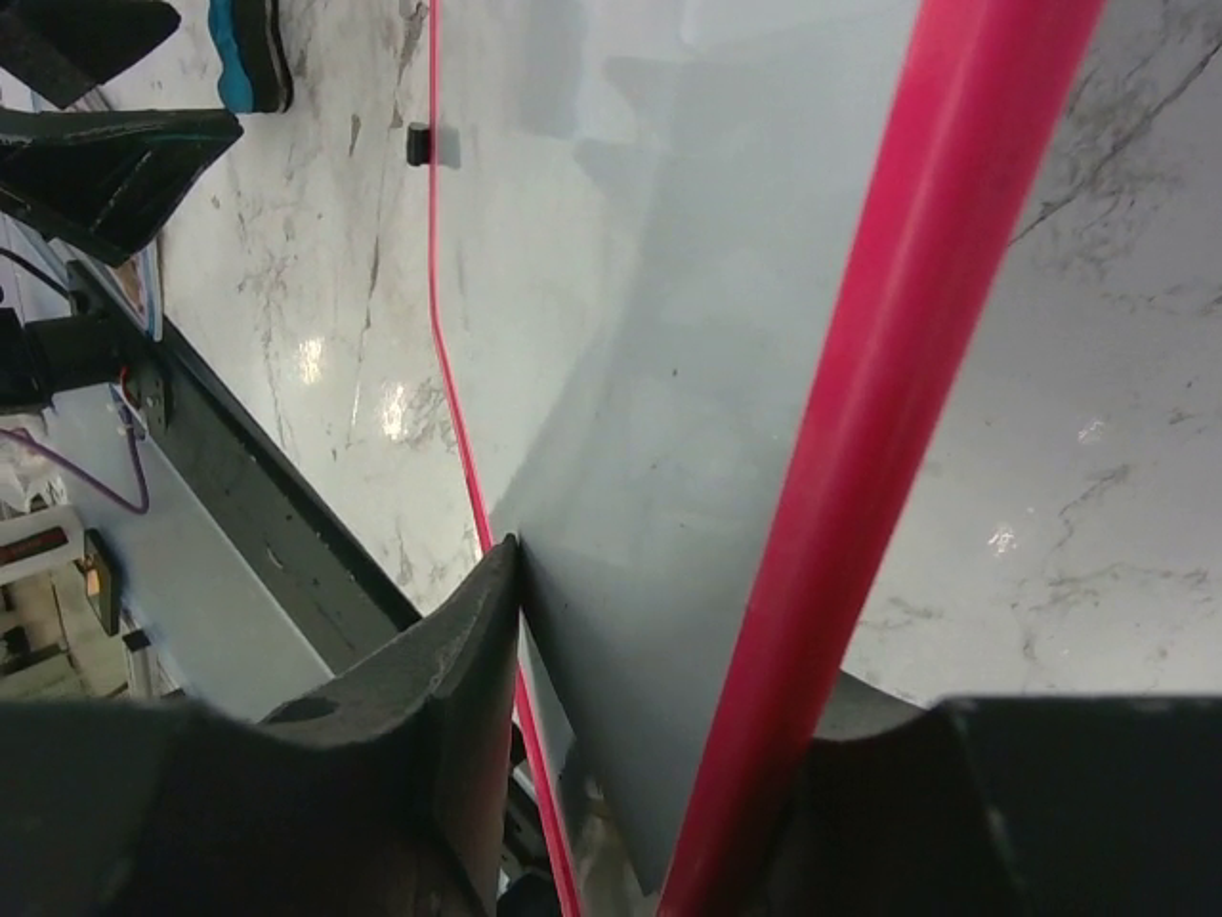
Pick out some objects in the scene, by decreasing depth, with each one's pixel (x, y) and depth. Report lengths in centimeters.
- small black plastic part: [100, 566]; 99.2 cm
- blue shoe: [254, 77]; 37.0 cm
- small black plastic part: [419, 136]; 31.2 cm

